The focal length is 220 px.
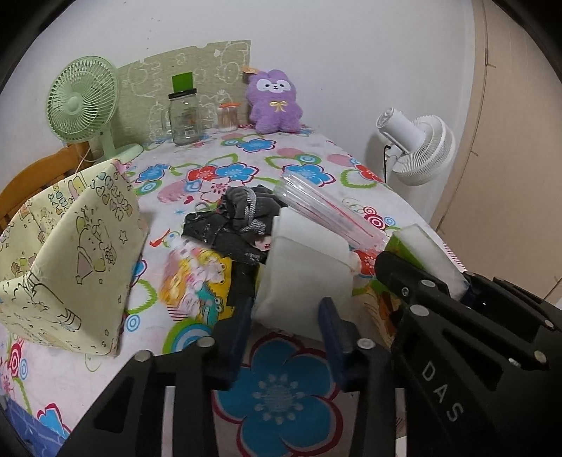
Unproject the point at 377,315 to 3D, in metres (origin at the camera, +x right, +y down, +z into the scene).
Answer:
(0.072, 0.053, 0.148)

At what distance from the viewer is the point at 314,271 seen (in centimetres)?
13.3

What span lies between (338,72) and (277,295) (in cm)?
74.8

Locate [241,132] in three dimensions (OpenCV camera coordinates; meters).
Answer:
(-0.109, -0.297, 0.506)

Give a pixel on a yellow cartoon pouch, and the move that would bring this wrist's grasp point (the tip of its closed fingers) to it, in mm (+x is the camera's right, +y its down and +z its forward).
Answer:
(197, 281), offset (-58, -11, 6)

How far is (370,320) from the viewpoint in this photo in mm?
151

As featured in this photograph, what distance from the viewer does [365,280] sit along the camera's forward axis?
0.589 feet

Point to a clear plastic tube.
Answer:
[323,211]

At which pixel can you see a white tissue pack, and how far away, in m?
(302, 274), 0.129 m

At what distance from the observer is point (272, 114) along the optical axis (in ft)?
1.53

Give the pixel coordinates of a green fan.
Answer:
(83, 105)

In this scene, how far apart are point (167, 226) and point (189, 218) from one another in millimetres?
51

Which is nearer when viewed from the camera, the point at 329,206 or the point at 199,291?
the point at 199,291

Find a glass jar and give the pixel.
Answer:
[183, 116]

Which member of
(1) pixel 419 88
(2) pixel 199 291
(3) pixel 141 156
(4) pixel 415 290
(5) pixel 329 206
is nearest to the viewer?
(4) pixel 415 290

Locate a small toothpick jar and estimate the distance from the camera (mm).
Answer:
[227, 118], 499 mm

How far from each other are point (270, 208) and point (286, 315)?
9.9 cm

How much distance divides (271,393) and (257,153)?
386 millimetres

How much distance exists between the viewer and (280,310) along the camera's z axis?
113 mm

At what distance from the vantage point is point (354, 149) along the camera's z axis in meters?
0.75

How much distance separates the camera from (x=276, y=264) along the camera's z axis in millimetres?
127

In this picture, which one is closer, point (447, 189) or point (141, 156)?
point (141, 156)

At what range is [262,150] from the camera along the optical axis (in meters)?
0.40
